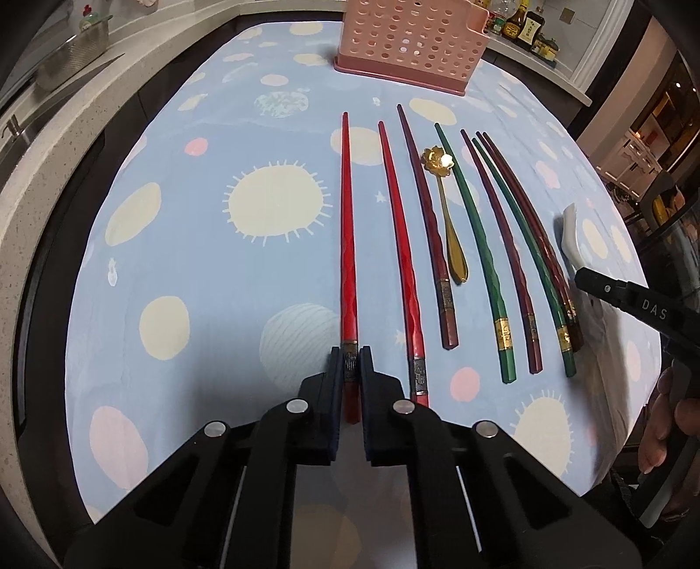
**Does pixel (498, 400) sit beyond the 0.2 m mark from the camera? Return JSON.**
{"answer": false}

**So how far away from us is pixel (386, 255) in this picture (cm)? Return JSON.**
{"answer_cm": 15.6}

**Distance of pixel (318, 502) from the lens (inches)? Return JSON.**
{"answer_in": 3.8}

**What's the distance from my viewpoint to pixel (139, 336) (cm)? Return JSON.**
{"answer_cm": 11.3}

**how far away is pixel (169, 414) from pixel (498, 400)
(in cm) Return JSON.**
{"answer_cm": 17.9}

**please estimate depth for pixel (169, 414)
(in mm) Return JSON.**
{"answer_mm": 101}

